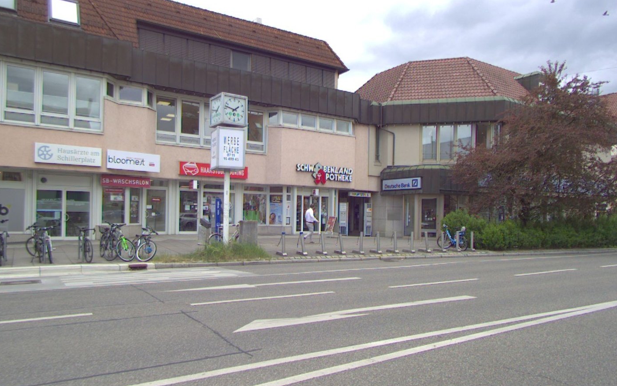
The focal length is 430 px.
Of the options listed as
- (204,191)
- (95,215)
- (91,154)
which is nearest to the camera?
(91,154)

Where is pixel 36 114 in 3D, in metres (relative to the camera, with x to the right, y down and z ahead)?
(-10.92, -3.02, 16.59)

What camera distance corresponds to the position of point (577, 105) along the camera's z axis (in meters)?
19.9

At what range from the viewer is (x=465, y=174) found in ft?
74.2

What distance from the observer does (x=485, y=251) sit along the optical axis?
18.9m

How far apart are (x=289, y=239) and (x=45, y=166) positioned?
10674mm

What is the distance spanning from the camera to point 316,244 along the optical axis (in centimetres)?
1815

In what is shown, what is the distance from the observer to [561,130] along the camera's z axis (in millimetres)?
20458

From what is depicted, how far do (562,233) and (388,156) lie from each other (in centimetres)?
1031

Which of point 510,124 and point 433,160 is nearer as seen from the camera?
point 510,124

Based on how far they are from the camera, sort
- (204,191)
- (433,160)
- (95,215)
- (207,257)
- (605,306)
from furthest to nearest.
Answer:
1. (433,160)
2. (204,191)
3. (95,215)
4. (207,257)
5. (605,306)

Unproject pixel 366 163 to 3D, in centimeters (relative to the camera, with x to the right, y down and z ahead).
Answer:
(361, -178, 2845)

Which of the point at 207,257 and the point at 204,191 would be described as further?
the point at 204,191

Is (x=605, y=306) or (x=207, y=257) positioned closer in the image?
(x=605, y=306)

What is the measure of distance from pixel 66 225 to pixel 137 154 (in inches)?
259

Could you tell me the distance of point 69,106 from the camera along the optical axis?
17326 mm

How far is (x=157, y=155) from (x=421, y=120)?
16.7 meters

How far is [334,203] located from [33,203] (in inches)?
633

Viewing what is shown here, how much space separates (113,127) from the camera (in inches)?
732

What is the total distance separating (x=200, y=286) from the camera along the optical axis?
8.36 m

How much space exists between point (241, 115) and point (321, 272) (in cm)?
645

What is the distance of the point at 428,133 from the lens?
2872cm

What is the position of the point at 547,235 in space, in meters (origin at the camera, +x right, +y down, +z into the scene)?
(11.18, 1.96, 21.61)
